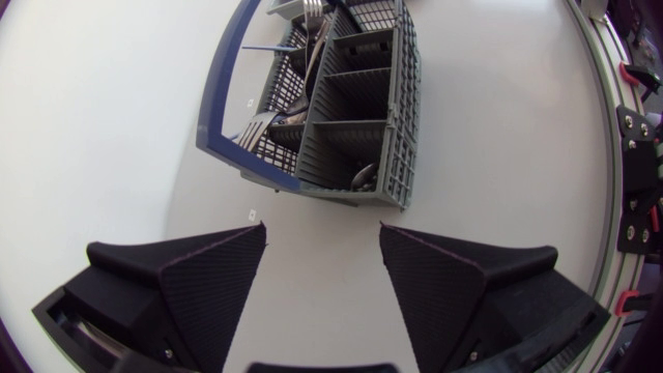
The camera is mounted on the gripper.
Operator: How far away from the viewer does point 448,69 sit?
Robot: 25.6 centimeters.
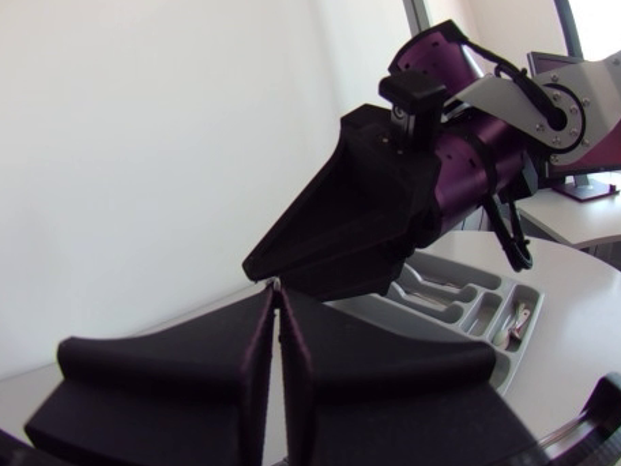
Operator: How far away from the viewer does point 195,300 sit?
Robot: 68.4 centimeters.
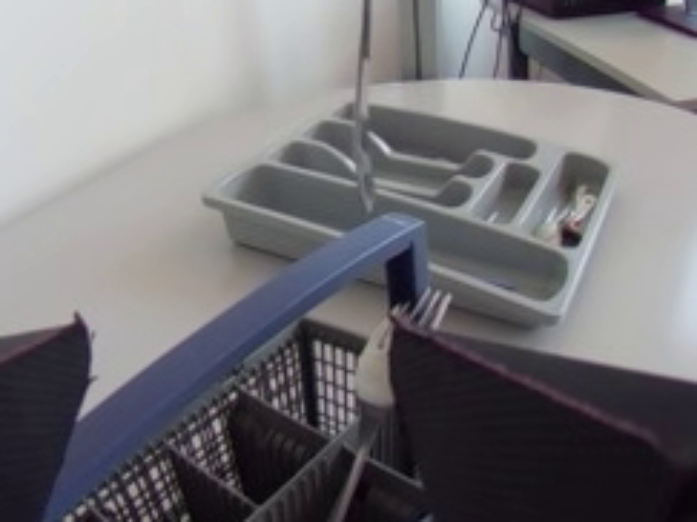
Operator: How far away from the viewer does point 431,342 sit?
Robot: 9.6 centimeters.
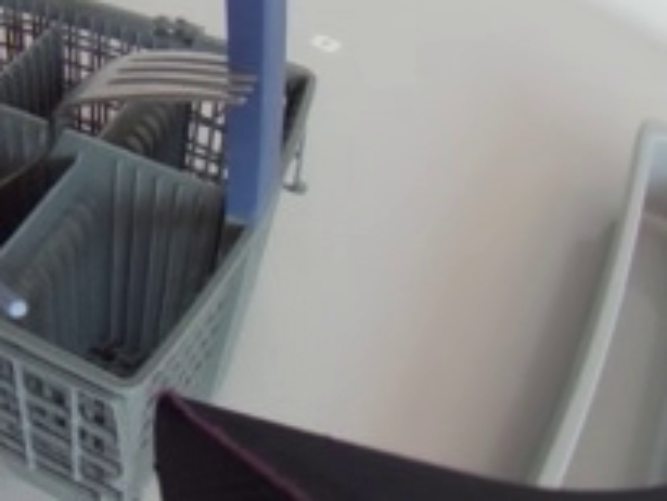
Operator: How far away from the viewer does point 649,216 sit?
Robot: 44.9 centimeters.
